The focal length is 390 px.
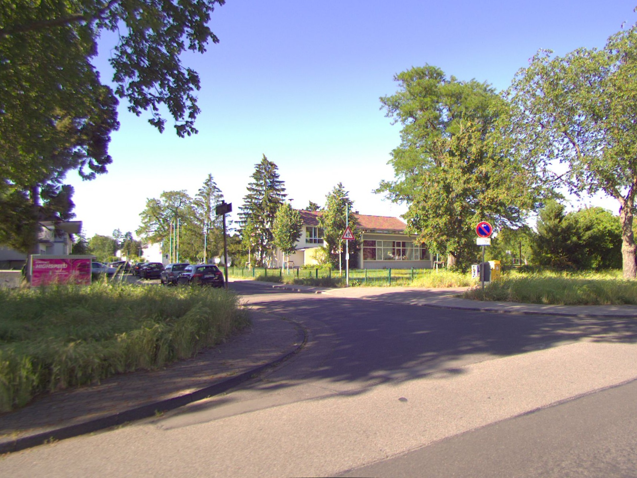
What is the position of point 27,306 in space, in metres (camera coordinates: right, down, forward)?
(-5.36, 1.21, 7.47)

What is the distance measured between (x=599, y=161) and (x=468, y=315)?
691 cm

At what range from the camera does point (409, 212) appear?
2368cm

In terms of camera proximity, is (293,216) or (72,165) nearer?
(72,165)

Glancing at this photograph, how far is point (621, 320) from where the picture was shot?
8808 millimetres

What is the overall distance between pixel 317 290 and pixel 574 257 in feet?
72.0

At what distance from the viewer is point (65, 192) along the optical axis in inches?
673

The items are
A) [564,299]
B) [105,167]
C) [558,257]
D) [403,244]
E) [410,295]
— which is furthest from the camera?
[403,244]

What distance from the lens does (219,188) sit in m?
63.1

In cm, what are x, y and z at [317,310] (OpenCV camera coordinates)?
(-3, 201, 1141)

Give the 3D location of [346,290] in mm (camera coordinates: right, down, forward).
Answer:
(1356, 2385, 18776)

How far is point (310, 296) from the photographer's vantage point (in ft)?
50.7

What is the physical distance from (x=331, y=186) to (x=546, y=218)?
1723 cm

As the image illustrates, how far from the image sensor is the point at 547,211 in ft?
97.5

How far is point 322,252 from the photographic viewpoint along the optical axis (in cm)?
5111

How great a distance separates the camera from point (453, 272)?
22043mm

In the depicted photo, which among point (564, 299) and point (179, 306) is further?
point (564, 299)

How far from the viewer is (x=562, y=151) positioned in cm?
1429

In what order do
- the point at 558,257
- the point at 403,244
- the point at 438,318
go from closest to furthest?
the point at 438,318, the point at 558,257, the point at 403,244

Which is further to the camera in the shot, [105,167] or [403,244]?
[403,244]

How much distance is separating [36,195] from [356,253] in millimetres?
33371

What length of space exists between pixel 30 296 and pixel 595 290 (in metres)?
16.0

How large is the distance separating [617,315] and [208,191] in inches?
2321
